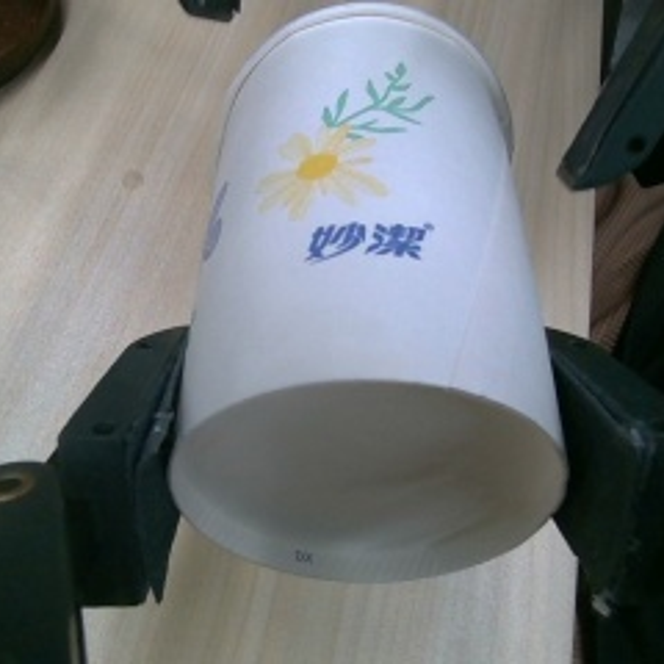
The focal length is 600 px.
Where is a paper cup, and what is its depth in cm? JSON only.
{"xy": [369, 468], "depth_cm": 7.0}
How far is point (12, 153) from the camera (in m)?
0.169
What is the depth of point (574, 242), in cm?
20.5
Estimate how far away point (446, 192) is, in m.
0.073
